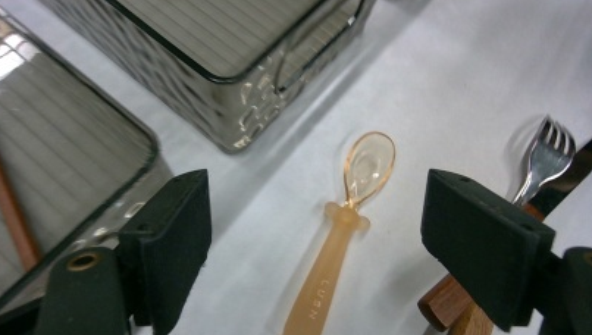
### Please verify whether the lens is less than 0.3 m from the fork near x=542, y=160. True or false?
true

### whether the amber spoon near x=343, y=225 is farther from the viewer than point x=454, y=6
True or false?
false

### How far is the fork near x=542, y=160 located from point x=509, y=9?
0.153 m

### which one closer to camera, point x=585, y=74 or point x=547, y=144?
point x=547, y=144

